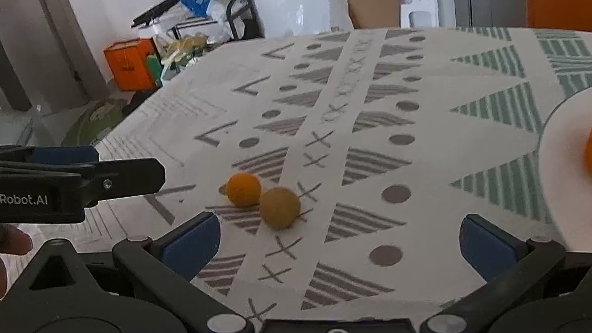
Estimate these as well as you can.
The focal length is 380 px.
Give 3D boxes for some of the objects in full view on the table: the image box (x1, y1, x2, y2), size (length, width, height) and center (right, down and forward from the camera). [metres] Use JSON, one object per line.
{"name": "brown round fruit", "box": [260, 187, 301, 230], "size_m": [0.024, 0.018, 0.020], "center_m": [-0.010, 0.029, 0.244]}

